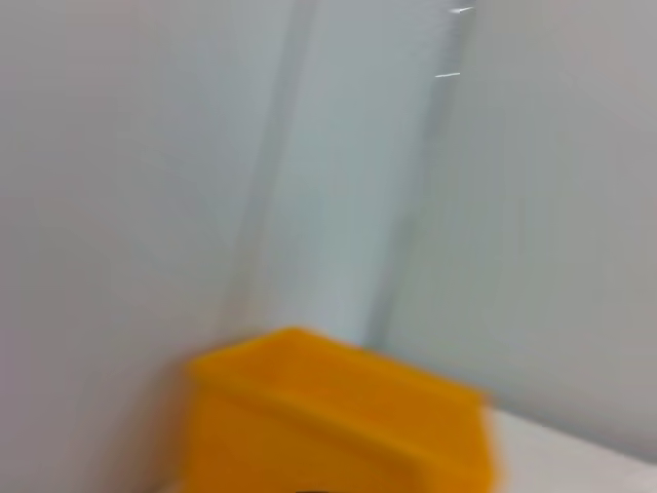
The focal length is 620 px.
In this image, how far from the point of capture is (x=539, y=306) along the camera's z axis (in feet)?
2.622

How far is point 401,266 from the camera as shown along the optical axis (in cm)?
87.0

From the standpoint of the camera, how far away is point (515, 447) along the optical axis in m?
0.678

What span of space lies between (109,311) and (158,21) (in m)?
0.173

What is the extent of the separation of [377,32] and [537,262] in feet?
1.234

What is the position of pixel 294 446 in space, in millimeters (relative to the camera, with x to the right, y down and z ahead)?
(-18, 134, 425)

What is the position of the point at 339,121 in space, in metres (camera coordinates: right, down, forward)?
(0.016, -0.116, 0.571)

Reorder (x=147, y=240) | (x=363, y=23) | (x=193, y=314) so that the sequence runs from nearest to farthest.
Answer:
1. (x=147, y=240)
2. (x=193, y=314)
3. (x=363, y=23)

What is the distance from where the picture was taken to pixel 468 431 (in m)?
0.497

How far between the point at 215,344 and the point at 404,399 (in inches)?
6.40

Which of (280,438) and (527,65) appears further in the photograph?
(527,65)

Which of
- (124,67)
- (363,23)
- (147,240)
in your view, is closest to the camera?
(124,67)

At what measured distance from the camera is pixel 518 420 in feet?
2.450

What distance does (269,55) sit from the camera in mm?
447

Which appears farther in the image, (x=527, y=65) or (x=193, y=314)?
(x=527, y=65)

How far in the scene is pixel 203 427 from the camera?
1.519 feet

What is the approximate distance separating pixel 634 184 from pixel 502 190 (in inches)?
5.90

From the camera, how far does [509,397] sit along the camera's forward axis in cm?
82.3

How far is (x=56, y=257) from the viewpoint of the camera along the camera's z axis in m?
0.339

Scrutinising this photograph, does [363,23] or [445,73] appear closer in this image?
[363,23]

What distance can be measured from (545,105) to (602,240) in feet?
0.581

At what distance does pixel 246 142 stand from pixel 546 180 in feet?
1.517

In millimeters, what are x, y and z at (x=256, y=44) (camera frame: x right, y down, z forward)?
(-45, -140, 431)
